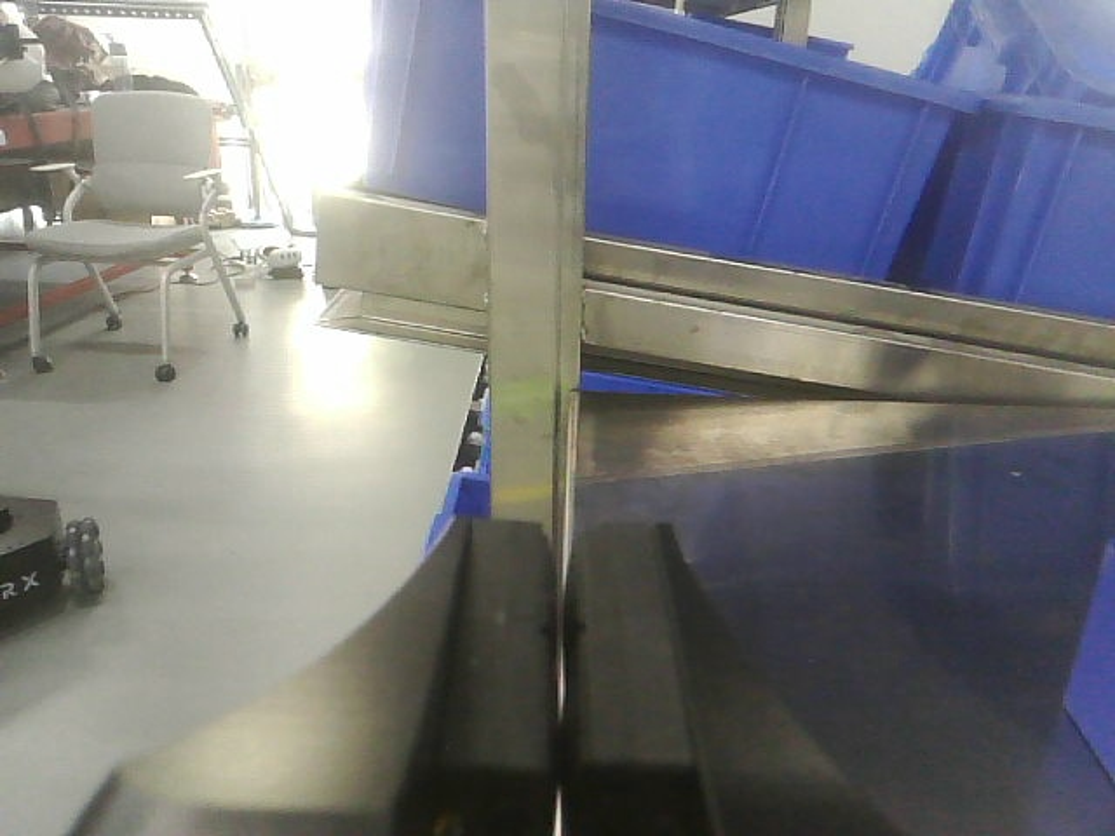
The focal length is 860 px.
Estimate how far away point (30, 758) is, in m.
1.282
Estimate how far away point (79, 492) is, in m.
2.058
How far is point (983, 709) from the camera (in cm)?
30.6
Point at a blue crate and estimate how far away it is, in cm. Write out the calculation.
Location: (1023, 225)
Opposite edges: (1013, 300), (1047, 99)
Apparent size = √((1047 − 1013)² + (300 − 99)²) = 204 px
Real size ≈ 14.8 cm
Distance = focal length × real size / apparent size = 860 × 14.8 / 204 = 62.4 cm
